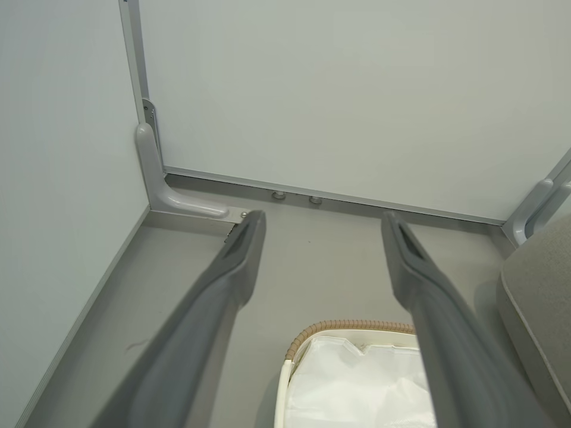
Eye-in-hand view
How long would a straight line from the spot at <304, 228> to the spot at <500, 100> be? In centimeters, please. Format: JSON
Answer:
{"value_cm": 52.4}
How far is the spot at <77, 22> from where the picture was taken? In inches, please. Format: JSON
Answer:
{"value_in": 12.6}
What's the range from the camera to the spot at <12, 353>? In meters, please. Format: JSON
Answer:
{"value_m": 0.319}
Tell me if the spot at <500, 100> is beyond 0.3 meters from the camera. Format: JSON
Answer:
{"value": true}
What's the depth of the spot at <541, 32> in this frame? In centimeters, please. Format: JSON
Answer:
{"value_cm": 45.8}
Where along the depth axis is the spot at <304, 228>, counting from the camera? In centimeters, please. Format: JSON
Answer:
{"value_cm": 74.4}
